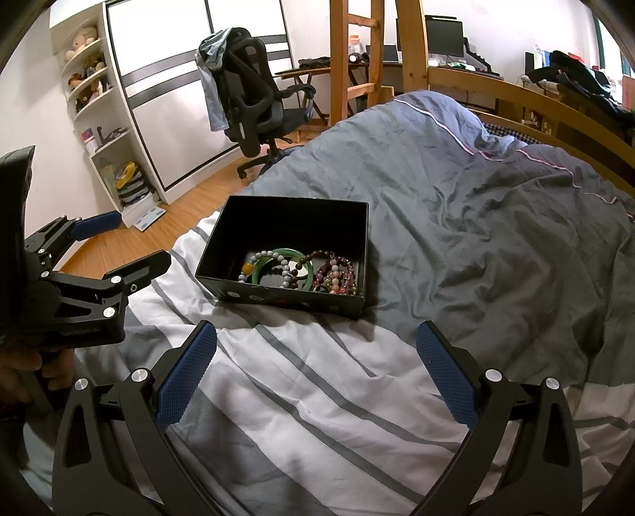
What depth does the camera see the black box at <278, 296> at? A rough figure will do.

24 cm

Distance from camera to the point at <378, 345>: does it exceed 40 cm?

no

From the camera's point of view, is the striped quilt at <302, 397> more than 11 cm away?

yes

depth from camera for the point at <210, 117>
A rough figure will do.

114 cm

Say whether the point at <241, 320> is located less than 17 cm from the camera that shot this.

no

Please determine how far apart the striped quilt at <302, 397> and the black box at <278, 296> are. A rough figure will do.

10 cm

What depth does the camera see the point at <400, 461> at? A rough figure will do.

12 cm

Distance of the point at <340, 163> from the lens? A rough figure will do.

40 cm

